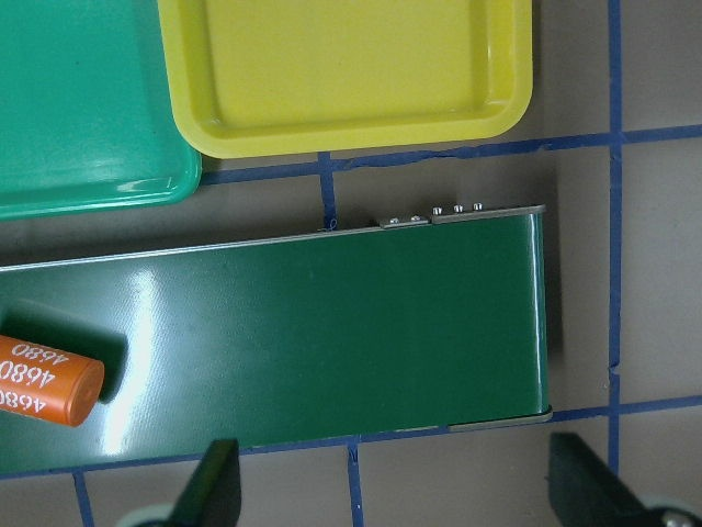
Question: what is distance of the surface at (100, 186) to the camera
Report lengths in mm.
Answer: 402 millimetres

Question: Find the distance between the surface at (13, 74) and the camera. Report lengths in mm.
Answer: 386 millimetres

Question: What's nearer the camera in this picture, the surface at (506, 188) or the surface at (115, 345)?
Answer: the surface at (115, 345)

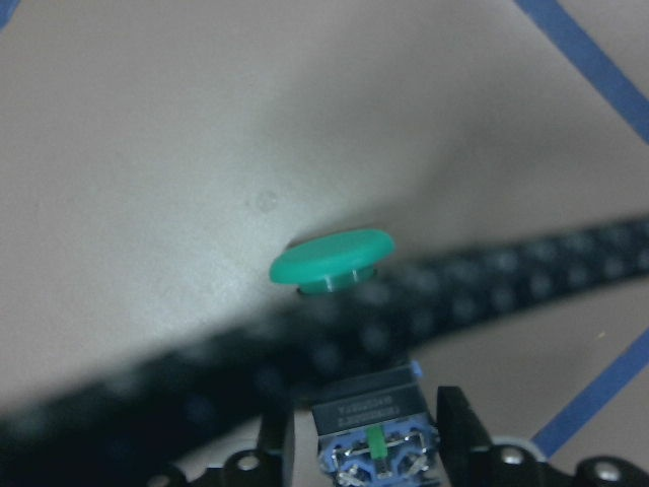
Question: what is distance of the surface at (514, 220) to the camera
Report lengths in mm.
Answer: 164 millimetres

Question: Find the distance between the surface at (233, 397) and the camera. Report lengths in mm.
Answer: 157 millimetres

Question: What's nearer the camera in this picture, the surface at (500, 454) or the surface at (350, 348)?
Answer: the surface at (500, 454)

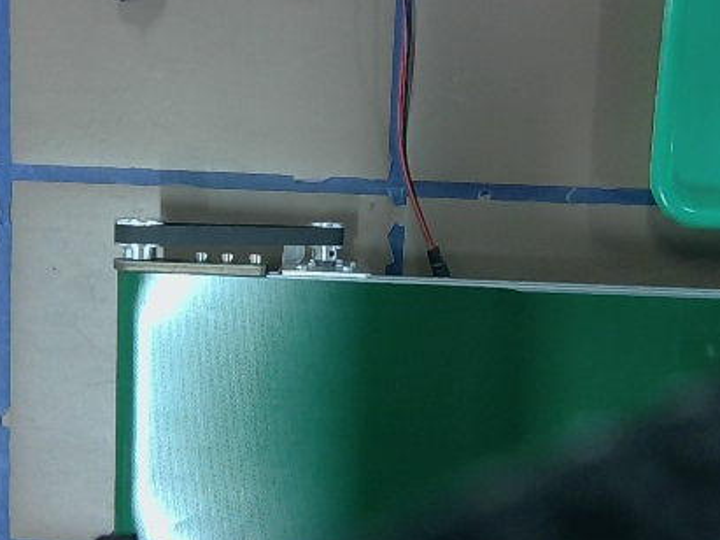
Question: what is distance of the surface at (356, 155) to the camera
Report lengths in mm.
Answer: 491 millimetres

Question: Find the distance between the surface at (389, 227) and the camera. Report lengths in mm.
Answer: 497 millimetres

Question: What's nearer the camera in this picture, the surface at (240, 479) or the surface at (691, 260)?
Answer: the surface at (240, 479)

